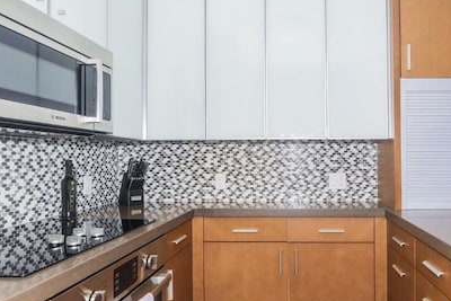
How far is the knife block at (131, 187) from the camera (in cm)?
262.1
